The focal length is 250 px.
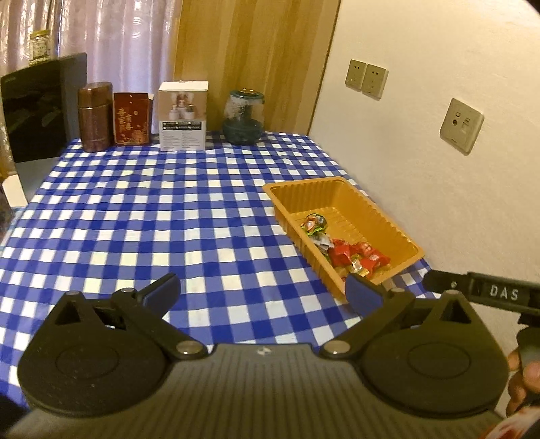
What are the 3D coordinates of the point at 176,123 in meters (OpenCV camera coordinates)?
(-0.228, -0.239, 0.615)

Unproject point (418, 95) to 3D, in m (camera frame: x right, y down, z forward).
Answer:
(0.347, -0.262, 0.438)

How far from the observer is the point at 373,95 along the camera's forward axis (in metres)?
0.571

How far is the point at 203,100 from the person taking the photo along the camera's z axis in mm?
593

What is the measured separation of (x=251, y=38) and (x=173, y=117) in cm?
34.5

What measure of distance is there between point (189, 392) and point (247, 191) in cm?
52.3

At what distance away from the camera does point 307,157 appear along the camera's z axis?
754 millimetres

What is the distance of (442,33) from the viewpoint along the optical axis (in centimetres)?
32.2

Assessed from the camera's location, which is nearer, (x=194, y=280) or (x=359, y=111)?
(x=194, y=280)

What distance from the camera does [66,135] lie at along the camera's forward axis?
67.8cm

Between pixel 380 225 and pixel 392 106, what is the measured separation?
0.304m

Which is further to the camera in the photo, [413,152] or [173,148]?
[173,148]

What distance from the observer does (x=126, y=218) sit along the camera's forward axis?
0.426 m

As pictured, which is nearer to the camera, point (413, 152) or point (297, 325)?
point (297, 325)

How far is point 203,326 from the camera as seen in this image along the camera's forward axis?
297 millimetres

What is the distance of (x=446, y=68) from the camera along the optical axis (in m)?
0.348

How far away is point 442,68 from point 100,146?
2.878 feet
